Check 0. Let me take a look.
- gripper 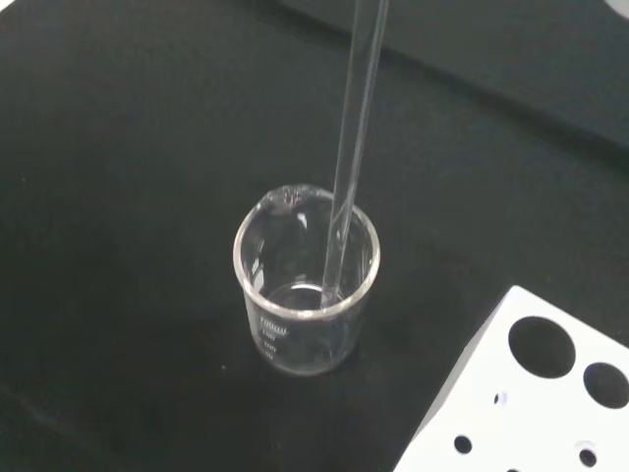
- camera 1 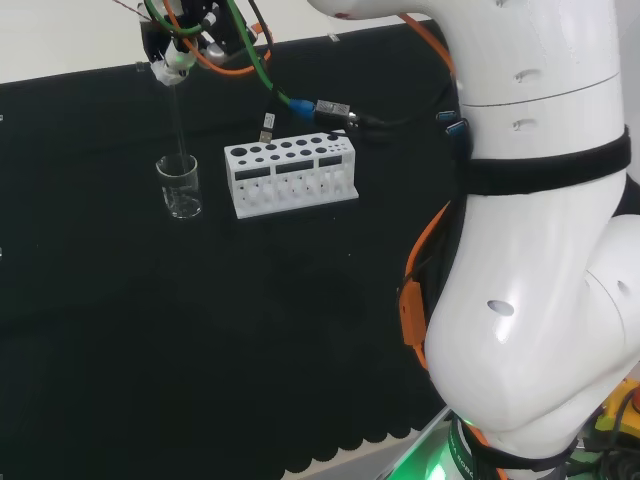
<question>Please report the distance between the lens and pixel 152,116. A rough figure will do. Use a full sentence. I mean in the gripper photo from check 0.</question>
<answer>Judging by eye, pixel 152,116 is 443 millimeters from the camera.</answer>
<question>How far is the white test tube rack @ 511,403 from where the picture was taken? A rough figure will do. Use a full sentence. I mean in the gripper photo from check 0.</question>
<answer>In camera coordinates, the white test tube rack @ 511,403 has a depth of 260 millimeters.</answer>
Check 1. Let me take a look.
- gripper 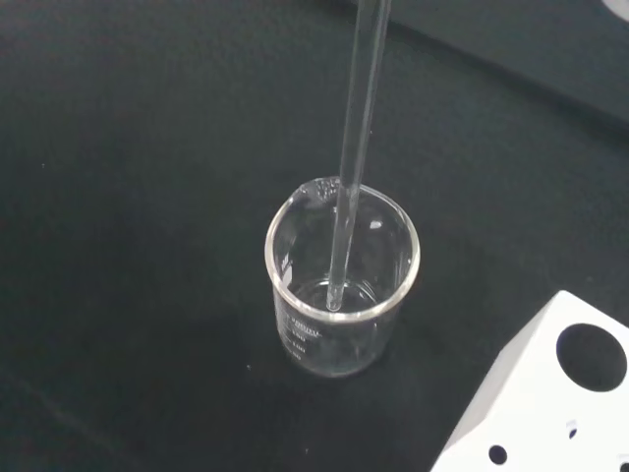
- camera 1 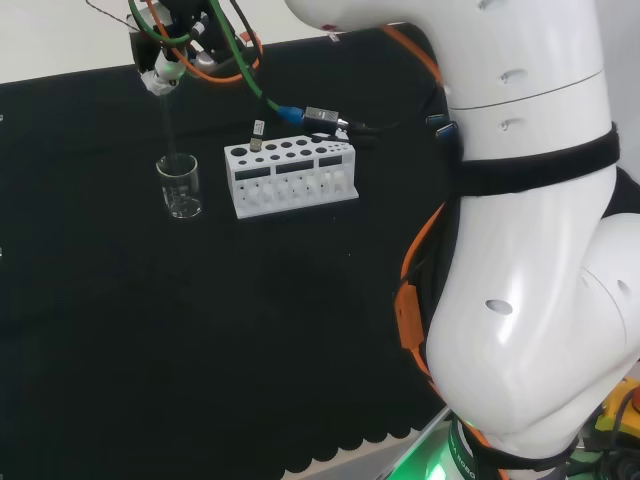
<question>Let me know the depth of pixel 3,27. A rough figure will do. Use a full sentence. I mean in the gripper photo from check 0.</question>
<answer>The depth at pixel 3,27 is 483 millimeters.</answer>
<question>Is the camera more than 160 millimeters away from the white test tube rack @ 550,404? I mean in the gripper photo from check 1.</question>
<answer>Yes.</answer>
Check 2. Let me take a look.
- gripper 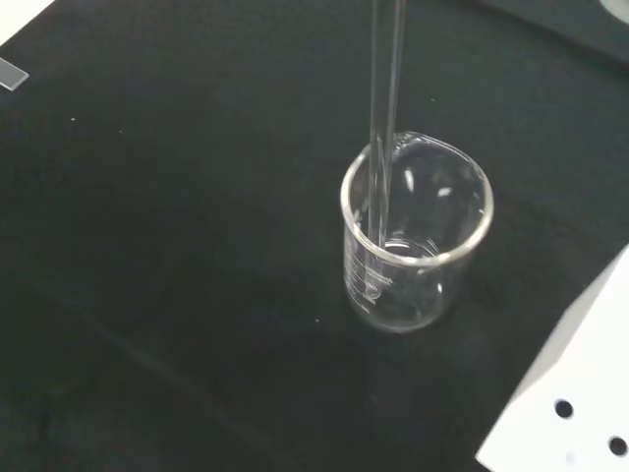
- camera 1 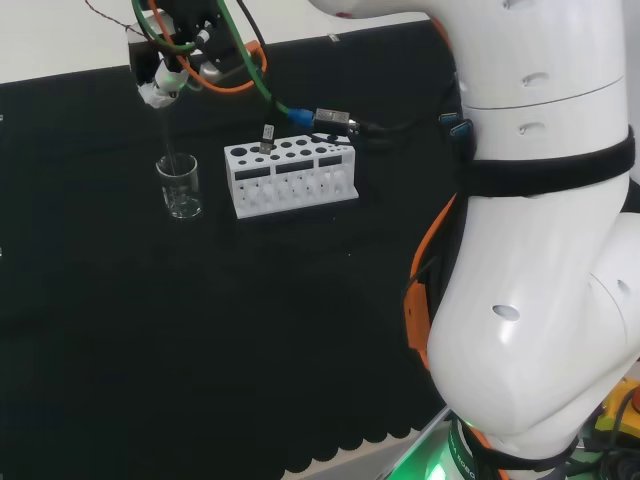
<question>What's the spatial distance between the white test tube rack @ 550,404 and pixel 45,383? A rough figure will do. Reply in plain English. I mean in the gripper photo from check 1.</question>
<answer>Straight-line distance, the white test tube rack @ 550,404 to pixel 45,383: 255 millimeters.</answer>
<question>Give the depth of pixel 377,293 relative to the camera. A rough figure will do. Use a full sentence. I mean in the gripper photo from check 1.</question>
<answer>Pixel 377,293 appears at a camera distance of 343 millimeters.</answer>
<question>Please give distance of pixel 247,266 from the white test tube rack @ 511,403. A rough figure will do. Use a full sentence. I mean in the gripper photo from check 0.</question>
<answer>The distance separating pixel 247,266 and the white test tube rack @ 511,403 is roughly 135 millimeters.</answer>
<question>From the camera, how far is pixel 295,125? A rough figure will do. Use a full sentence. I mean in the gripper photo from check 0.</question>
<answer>Pixel 295,125 appears at a camera distance of 446 millimeters.</answer>
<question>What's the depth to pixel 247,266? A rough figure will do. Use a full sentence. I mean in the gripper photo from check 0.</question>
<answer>The depth of pixel 247,266 is 294 millimeters.</answer>
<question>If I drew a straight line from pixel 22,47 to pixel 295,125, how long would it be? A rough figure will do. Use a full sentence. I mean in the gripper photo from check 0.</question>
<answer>Between pixel 22,47 and pixel 295,125, the distance is 225 millimeters.</answer>
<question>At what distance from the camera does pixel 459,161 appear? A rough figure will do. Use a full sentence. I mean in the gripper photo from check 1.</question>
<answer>From where the picture was taken, pixel 459,161 is about 413 millimeters away.</answer>
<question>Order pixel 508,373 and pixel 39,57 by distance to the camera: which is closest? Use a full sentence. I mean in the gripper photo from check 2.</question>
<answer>Between pixel 508,373 and pixel 39,57, the one that comes first in depth is pixel 508,373.</answer>
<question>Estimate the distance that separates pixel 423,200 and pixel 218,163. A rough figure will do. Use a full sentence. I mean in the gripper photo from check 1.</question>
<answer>A string stretched from pixel 423,200 to pixel 218,163 would measure 139 millimeters.</answer>
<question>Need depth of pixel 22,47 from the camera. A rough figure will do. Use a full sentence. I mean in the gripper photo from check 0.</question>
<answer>The camera is separated from pixel 22,47 by 472 millimeters.</answer>
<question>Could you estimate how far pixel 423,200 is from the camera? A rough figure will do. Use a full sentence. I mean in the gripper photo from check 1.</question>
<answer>Pixel 423,200 appears at a camera distance of 396 millimeters.</answer>
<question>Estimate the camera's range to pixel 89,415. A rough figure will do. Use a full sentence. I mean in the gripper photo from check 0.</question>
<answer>The camera sees pixel 89,415 at a depth of 332 millimeters.</answer>
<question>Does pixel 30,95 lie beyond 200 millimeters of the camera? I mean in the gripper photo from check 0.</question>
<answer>Yes.</answer>
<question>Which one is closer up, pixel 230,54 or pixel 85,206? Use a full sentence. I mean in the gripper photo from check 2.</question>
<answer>Out of pixel 230,54 and pixel 85,206, closest to the camera is pixel 85,206.</answer>
